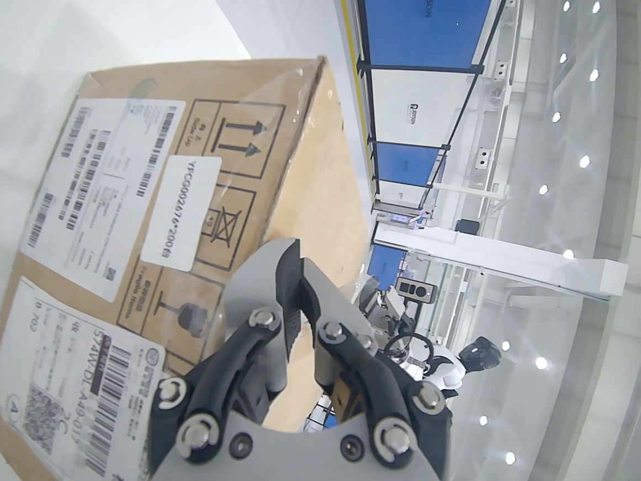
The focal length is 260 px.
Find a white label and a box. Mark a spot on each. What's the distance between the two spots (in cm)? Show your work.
White label: at (89, 211), depth ≈ 13.1 cm
Box: at (175, 168), depth ≈ 12.1 cm
Gap in the image plane ≈ 5.3 cm
Depth gap = 13.1 − 12.1 = 1.0 cm
Distance = √(gap in the image plane² + depth gap²) = √(5.3² + 1.0²) = 5.4 cm
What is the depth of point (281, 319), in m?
0.089
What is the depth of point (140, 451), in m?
0.101
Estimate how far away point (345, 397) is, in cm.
7.9
